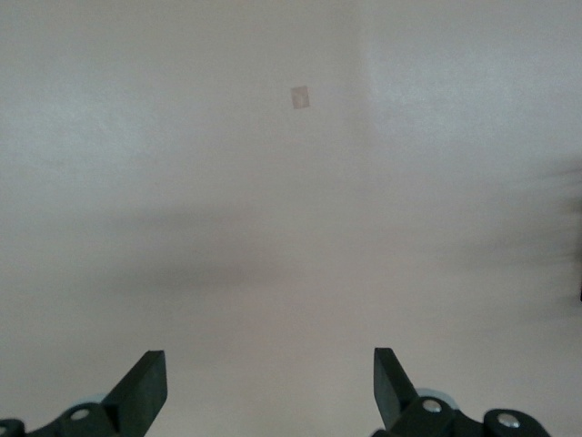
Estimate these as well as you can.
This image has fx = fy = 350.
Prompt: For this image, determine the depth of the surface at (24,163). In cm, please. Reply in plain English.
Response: Measured from the camera, the surface at (24,163) is 53.5 cm away.

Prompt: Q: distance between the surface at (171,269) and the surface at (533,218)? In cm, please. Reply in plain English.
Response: Between the surface at (171,269) and the surface at (533,218), the distance is 56.4 cm.

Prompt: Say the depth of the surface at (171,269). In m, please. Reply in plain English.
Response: The depth of the surface at (171,269) is 0.562 m.

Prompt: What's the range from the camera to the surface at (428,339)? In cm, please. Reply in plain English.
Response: In this image, the depth of the surface at (428,339) is roughly 57.1 cm.

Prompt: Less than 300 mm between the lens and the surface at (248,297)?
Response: no

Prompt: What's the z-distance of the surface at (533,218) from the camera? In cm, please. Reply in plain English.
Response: The surface at (533,218) is at a depth of 52.7 cm.

